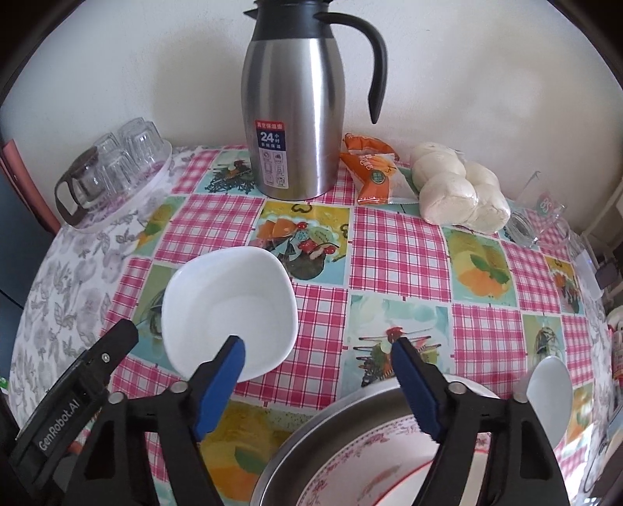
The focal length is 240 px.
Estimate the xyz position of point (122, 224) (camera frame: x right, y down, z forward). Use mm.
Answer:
(-318, -82, 292)

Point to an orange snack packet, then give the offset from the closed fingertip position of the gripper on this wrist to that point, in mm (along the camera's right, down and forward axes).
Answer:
[370,171], offset (70, -169, 155)

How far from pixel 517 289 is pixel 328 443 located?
31.4 centimetres

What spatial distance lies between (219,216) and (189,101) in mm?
287

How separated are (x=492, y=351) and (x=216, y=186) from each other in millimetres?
438

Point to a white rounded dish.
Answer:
(551,393)

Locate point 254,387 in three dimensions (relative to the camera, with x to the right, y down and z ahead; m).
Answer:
(-0.056, 0.103, 0.196)

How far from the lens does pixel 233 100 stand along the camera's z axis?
330mm

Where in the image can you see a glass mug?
[545,222]

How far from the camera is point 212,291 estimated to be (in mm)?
216

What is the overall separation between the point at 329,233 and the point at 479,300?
0.204 metres

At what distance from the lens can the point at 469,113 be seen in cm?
28.1

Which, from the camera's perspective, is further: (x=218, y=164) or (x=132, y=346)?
(x=218, y=164)

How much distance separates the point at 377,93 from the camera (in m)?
0.187

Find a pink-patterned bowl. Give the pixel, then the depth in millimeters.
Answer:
(351, 475), 131 millimeters

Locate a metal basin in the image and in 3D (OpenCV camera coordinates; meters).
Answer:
(296, 448), at (-0.012, 0.111, 0.123)

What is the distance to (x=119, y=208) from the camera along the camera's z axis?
295mm

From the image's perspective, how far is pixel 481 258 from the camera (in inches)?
10.71

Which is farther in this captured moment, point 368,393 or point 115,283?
point 115,283

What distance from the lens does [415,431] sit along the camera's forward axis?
5.66 inches

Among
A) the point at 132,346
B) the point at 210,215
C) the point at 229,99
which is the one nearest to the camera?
the point at 132,346

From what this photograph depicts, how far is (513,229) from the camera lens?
0.972 feet

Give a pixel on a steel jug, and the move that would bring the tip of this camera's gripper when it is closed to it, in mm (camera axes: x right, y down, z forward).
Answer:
(292, 117), offset (-25, -202, 82)
